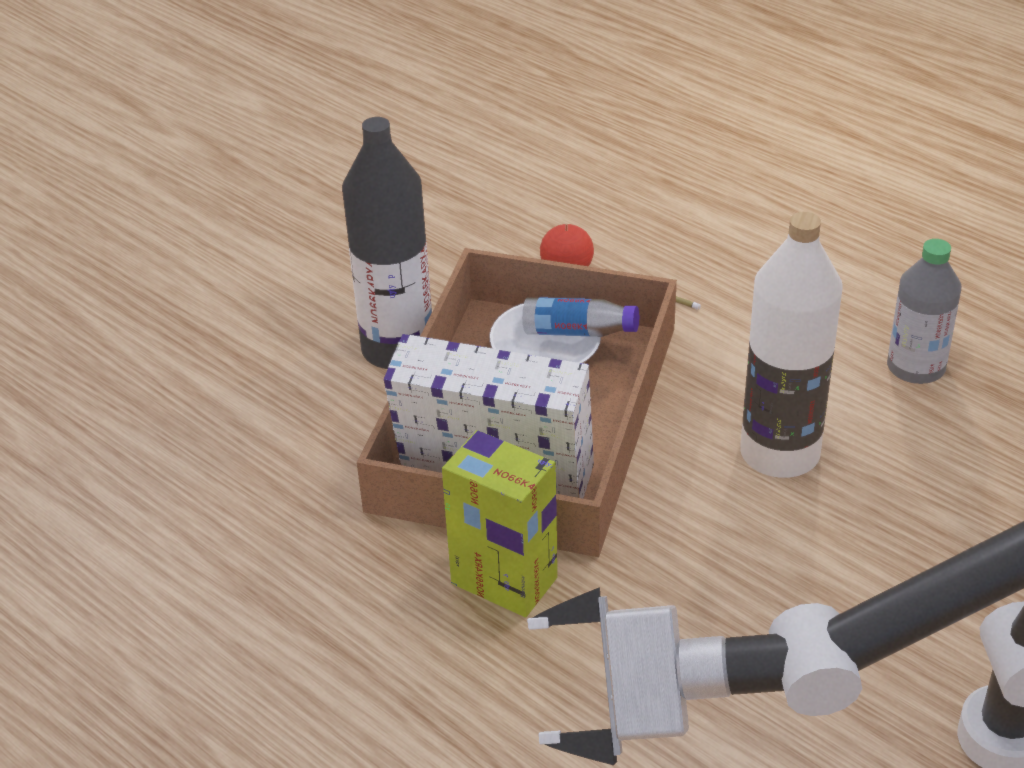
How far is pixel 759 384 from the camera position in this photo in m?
1.719

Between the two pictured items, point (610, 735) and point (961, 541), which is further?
point (961, 541)

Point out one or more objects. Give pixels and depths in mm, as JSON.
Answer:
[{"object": "box", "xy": [490, 402], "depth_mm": 1653}]

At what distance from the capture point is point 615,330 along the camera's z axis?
6.207 ft

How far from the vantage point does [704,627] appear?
5.365ft

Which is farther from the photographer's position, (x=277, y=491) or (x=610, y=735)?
(x=277, y=491)

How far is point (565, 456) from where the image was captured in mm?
1689

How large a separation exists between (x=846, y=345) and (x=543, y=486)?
542mm

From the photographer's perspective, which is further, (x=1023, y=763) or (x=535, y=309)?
(x=535, y=309)

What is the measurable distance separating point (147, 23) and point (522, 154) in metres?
0.699

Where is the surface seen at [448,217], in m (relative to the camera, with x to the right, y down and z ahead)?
(-0.083, -0.218, 2.162)

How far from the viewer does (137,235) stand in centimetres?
215.3

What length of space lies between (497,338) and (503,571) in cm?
38.8

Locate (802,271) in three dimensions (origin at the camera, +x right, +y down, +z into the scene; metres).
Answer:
(0.286, -0.111, 1.623)

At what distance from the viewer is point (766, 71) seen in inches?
94.80

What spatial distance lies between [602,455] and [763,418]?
18.7cm

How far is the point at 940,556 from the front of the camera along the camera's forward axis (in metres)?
1.696

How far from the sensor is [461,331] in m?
1.983
